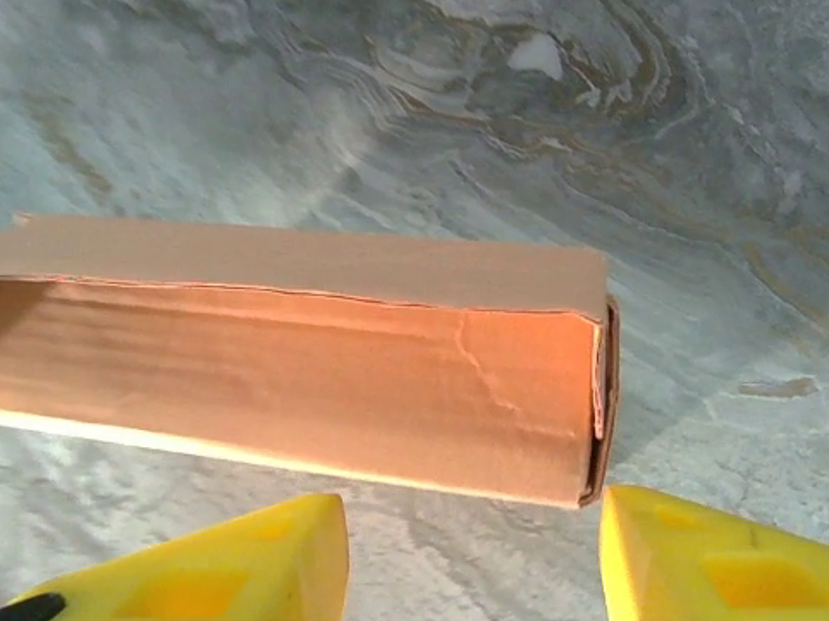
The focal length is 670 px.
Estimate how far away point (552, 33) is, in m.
0.262
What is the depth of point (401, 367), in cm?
13.4
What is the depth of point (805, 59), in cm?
24.3
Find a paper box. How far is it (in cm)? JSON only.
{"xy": [439, 363], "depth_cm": 13.2}
